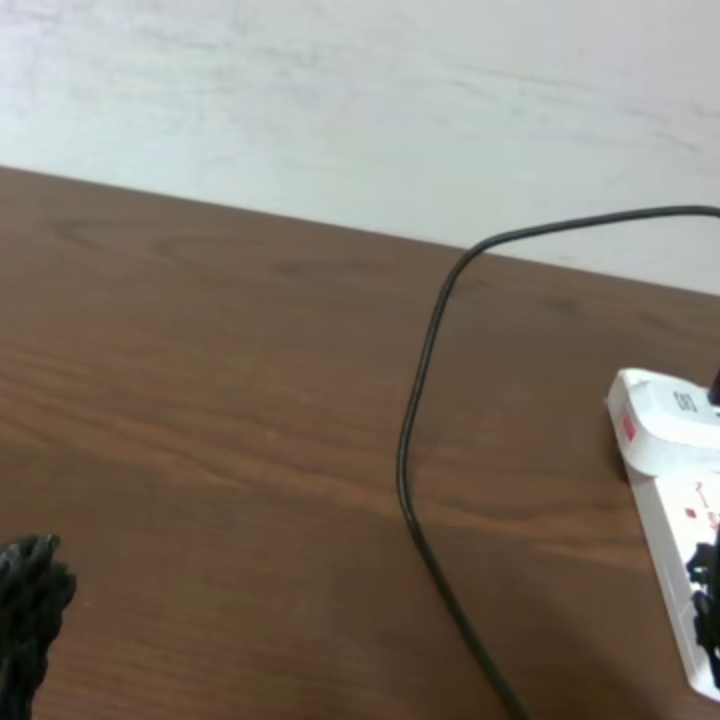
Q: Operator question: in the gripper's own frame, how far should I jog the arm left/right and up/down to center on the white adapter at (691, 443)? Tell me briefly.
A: Go 0.158 m to the right and 0.100 m down.
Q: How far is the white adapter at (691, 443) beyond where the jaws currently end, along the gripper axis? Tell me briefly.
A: 0.201 m or so.
